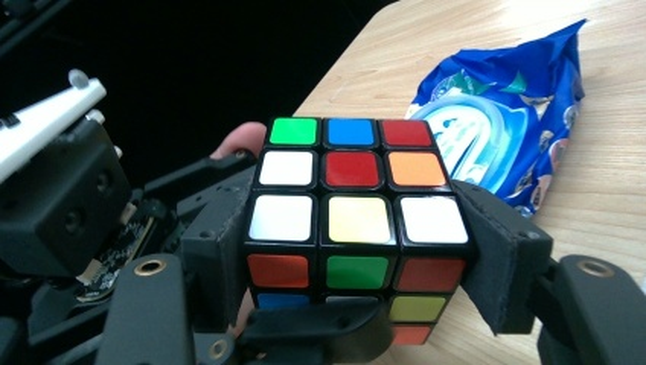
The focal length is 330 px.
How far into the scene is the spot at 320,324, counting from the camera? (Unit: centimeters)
8.7 cm

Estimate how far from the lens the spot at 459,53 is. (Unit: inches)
11.5 in

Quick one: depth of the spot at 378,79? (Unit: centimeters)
41.7 cm

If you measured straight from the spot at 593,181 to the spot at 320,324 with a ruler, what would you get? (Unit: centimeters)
18.2 cm

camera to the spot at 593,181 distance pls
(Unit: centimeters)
18.2 cm

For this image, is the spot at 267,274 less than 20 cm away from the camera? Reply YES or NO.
YES

